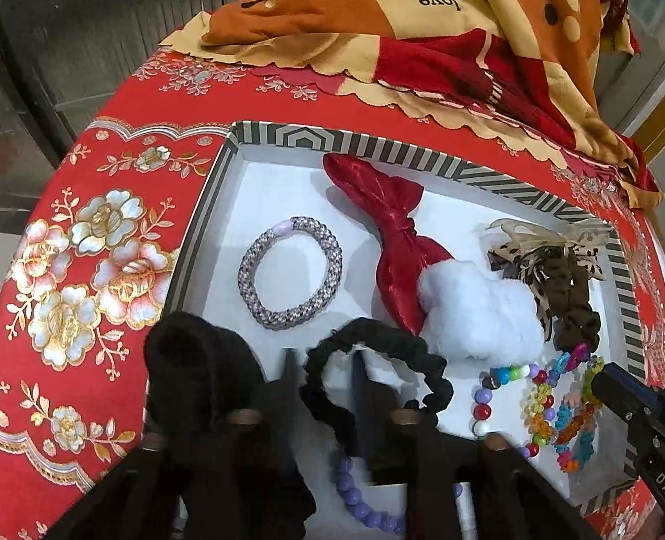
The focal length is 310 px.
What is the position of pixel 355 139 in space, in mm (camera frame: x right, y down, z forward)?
(14, -79, 175)

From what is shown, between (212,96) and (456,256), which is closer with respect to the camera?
(456,256)

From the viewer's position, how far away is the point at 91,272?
0.498 ft

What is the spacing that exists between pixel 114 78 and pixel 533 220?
891mm

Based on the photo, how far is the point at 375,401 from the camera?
0.087 meters

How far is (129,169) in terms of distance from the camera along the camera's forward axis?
0.617ft

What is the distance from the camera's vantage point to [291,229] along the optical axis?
17.3 centimetres

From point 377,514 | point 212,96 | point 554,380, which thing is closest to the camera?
point 377,514

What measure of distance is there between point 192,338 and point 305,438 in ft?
0.248

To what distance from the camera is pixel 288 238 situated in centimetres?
17.5

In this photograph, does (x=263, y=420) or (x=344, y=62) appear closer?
(x=263, y=420)

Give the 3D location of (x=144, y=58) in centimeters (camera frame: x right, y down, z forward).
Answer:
(-42.5, -50.0, 48.1)

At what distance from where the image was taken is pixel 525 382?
0.521ft

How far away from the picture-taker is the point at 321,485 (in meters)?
0.122

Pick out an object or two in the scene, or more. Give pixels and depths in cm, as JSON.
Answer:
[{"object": "black scrunchie", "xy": [390, 346], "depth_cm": 13.0}, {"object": "striped-rim tray", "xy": [378, 144], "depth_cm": 17.6}]

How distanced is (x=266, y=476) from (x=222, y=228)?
140 millimetres

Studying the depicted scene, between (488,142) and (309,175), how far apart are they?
0.189 m

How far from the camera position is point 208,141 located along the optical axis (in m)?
0.207
